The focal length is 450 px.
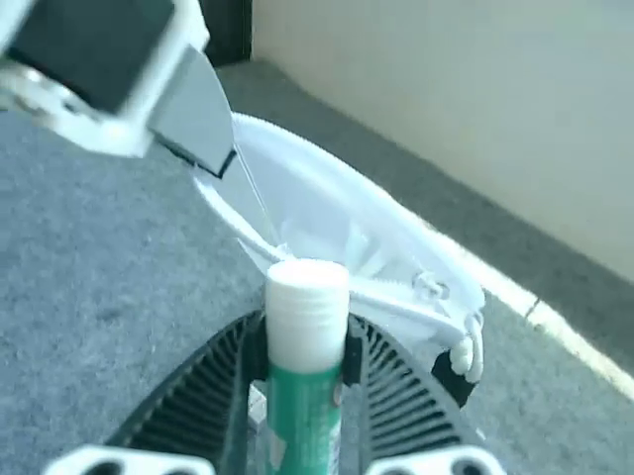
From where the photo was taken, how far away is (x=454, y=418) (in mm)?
85

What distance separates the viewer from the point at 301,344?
11.1 centimetres

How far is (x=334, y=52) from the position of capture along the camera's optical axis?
24.44 inches

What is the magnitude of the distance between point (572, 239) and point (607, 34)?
7.84 inches

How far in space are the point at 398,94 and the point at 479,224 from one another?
0.657 feet

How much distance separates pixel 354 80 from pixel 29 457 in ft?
1.76

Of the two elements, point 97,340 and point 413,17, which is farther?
point 413,17

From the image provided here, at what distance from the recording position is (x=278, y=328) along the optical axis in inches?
4.42

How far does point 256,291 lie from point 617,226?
34.8 centimetres

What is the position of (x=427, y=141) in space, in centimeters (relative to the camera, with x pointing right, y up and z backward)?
(12.5, 12.2, -56.1)

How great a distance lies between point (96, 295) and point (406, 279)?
28.7 centimetres

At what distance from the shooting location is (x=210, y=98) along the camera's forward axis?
0.446ft

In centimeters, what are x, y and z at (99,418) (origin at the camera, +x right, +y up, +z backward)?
(-14.4, -11.3, -28.2)

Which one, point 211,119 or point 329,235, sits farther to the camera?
point 329,235

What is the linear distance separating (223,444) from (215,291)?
30.0 centimetres

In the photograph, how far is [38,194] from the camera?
0.44 metres

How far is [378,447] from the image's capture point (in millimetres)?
81

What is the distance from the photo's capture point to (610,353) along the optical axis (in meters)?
0.37

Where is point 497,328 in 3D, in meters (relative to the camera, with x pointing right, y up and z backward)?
(0.142, -0.076, -0.376)

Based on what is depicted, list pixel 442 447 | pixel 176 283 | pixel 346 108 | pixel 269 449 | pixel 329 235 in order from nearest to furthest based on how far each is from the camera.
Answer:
1. pixel 442 447
2. pixel 269 449
3. pixel 329 235
4. pixel 176 283
5. pixel 346 108

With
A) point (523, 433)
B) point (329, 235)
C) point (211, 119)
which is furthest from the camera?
point (523, 433)

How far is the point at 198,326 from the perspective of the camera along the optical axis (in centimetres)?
34.3

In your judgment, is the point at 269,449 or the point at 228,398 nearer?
the point at 228,398
